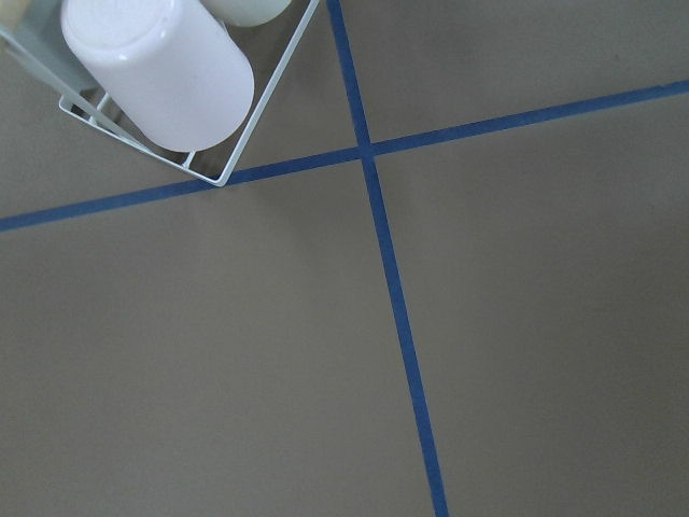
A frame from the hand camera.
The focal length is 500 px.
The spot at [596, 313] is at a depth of 370 mm.
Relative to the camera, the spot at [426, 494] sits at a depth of 360 mm.
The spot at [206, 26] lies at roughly 240 mm from the camera.
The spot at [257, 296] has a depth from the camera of 369 mm.
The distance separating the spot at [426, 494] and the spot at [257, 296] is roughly 188 mm.
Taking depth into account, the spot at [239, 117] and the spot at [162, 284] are 150 mm apart.
